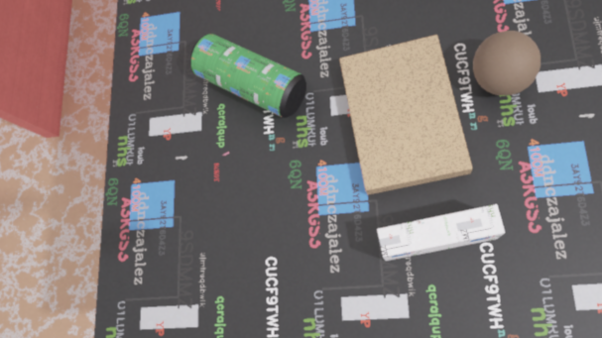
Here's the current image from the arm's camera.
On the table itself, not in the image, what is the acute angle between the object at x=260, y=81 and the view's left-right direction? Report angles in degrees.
30 deg
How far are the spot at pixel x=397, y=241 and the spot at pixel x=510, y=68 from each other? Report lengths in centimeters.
20.4 centimetres
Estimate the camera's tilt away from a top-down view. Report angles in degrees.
20 deg
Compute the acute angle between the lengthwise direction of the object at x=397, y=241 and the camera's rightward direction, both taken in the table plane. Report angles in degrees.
10 deg
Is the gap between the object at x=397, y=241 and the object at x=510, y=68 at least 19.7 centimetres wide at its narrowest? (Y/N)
N
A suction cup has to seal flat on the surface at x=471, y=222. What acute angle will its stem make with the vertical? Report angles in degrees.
0 deg
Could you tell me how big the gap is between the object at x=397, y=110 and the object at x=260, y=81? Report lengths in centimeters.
4.3 centimetres
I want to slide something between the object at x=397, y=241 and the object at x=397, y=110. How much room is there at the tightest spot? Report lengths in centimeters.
4.5 centimetres
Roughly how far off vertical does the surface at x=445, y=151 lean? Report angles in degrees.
90 deg
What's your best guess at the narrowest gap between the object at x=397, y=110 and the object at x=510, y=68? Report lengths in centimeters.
2.6 centimetres
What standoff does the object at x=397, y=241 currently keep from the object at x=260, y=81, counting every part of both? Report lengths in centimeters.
16.8 centimetres
